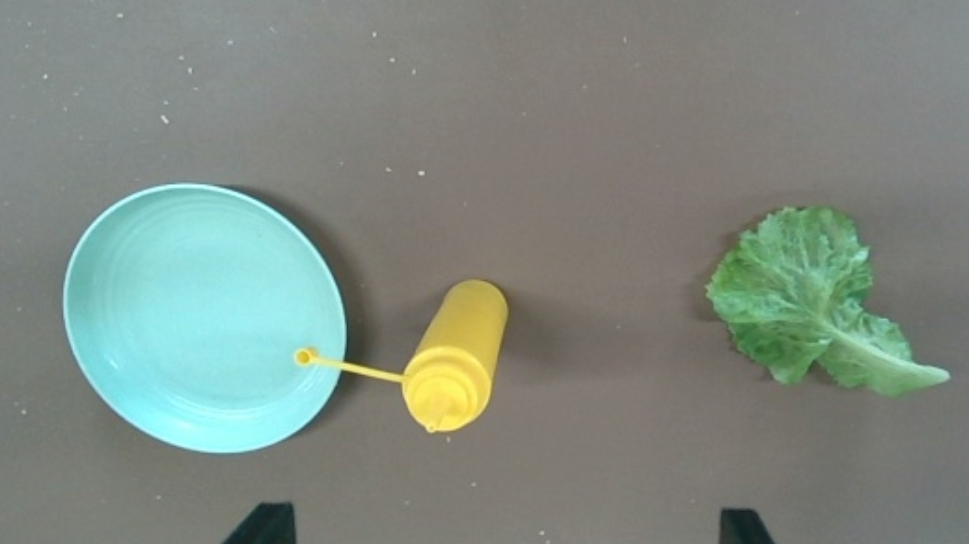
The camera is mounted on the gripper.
If the green lettuce leaf were moved to the opposite side of the gripper, would it then be to the right of the gripper from the camera's view? No.
After a horizontal flip of this frame, like a selfie preview, where would the mint-green plate located at (194, 287) appear: right or left? Right.
If someone accidentally deleted half the image and the green lettuce leaf vanished, which half went, right or left? Right.
